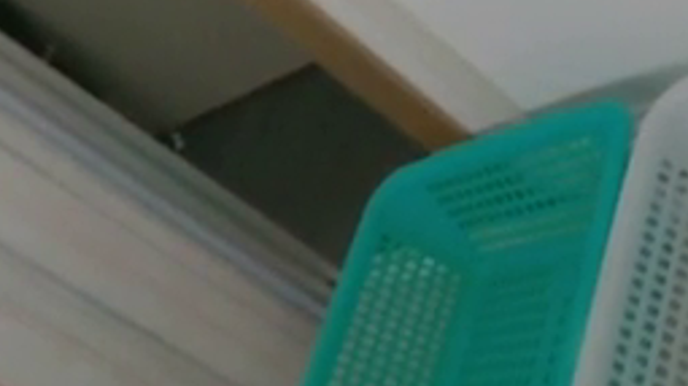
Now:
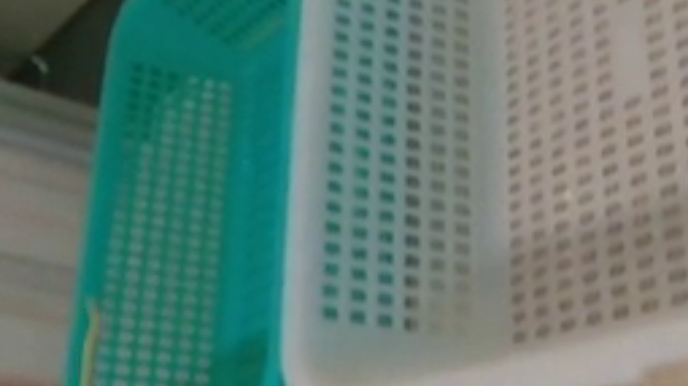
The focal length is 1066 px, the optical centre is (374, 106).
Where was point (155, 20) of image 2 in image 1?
[414, 199]
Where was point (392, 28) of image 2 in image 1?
[677, 301]
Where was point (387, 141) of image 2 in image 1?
out of view
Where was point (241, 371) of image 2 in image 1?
out of view
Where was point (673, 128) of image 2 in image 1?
out of view
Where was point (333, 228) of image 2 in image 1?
out of view
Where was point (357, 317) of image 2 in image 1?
out of view
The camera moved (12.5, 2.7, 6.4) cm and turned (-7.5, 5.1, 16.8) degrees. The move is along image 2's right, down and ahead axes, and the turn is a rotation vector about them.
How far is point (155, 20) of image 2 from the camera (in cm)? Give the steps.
In image 1: (414, 199)
Lens distortion: small
With the camera's turn undone = (414, 199) rotated by (7.5, -5.1, -16.8) degrees = (325, 59)
Disparity in x = 325 − 155 = 170 px
Pixels from centre = 325 − 374 = -49 px
Depth = (focal length × move right − pixels from centre × move ahead) / disparity = (1066 × 12.5 − (-49) × 6.4) / 170 = (13325 − (-313.6)) / 170 = 13638.6 / 170 = 80.2 cm
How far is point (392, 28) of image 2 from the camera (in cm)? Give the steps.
In image 1: (677, 301)
Lens distortion: small
With the camera's turn undone = (677, 301) rotated by (7.5, -5.1, -16.8) degrees = (597, 80)
Disparity in x = 597 − 392 = 205 px
Pixels from centre = 597 − 374 = 223 px
Depth = (focal length × move right − pixels from centre × move ahead) / disparity = (1066 × 12.5 − 223 × 6.4) / 205 = (13325 − 1427.2) / 205 = 11897.8 / 205 = 58.0 cm
